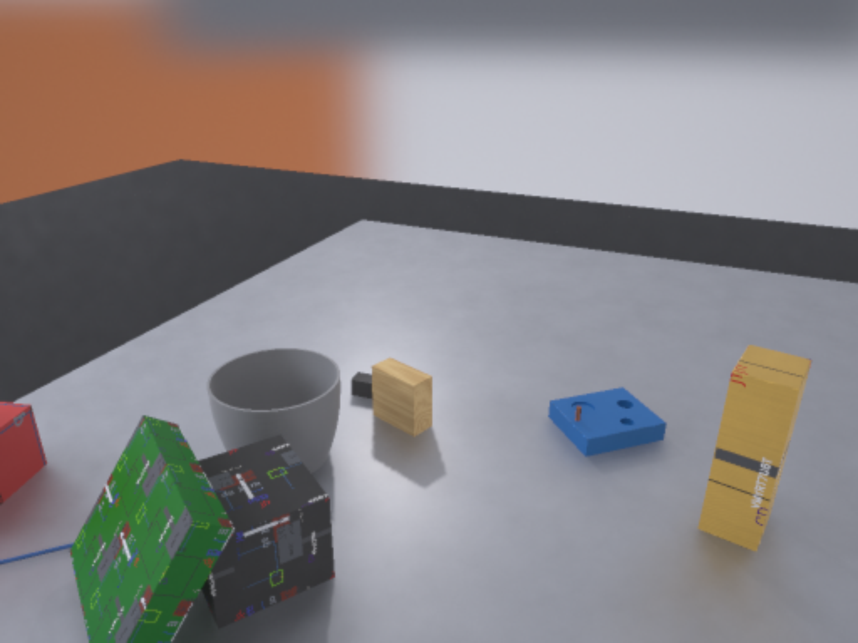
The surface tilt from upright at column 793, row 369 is 90°.
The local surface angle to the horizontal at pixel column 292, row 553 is 90°.
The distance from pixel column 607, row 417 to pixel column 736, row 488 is 16.8 centimeters.
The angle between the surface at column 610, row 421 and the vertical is 90°.
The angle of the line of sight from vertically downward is 66°.
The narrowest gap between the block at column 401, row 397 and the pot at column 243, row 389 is 5.1 centimeters.
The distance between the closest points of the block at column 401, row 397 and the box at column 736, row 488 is 27.1 centimeters.
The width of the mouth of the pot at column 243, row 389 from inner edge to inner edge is 11.6 centimeters.
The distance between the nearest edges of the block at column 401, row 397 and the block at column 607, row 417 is 12.6 centimeters.
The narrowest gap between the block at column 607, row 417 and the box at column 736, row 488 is 8.6 centimeters.
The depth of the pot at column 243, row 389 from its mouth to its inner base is 8.4 centimeters.
